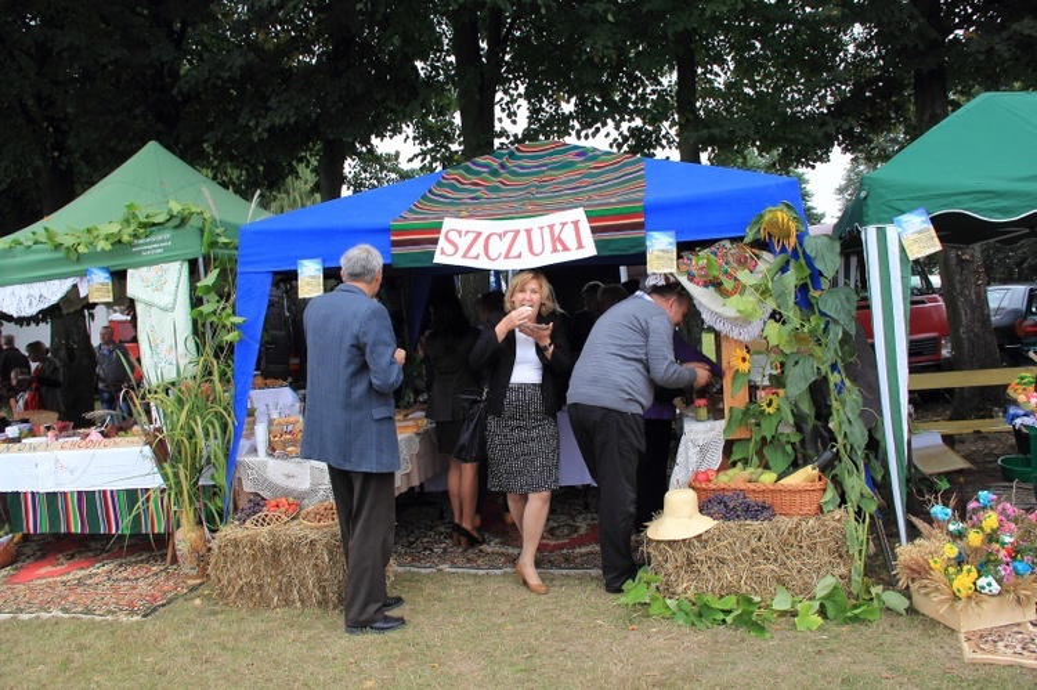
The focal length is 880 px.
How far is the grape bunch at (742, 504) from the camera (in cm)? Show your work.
Edge pixels: (699, 507), (772, 507)
Real span ≈ 35.9 cm
Span in pixels = 772 - 699 = 73 px
Depth = focal length · real span / span in pixels = 880 · 35.9 / 73 = 432.8 cm
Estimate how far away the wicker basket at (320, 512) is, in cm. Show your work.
Edge pixels: (298, 517), (336, 511)
Real span ≈ 21.5 cm
Span in pixels = √((336 - 298)² + (517 - 511)²) = 38 px
Depth = focal length · real span / span in pixels = 880 · 21.5 / 38 = 497.9 cm
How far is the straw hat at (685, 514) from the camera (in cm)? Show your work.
Edge pixels: (648, 524), (716, 524)
Real span ≈ 33.0 cm
Span in pixels = 716 - 648 = 68 px
Depth = focal length · real span / span in pixels = 880 · 33.0 / 68 = 427.1 cm
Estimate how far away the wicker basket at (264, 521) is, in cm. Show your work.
Edge pixels: (243, 523), (291, 518)
Real span ≈ 26.3 cm
Span in pixels = √((291 - 243)² + (523 - 518)²) = 48 px
Depth = focal length · real span / span in pixels = 880 · 26.3 / 48 = 482.2 cm
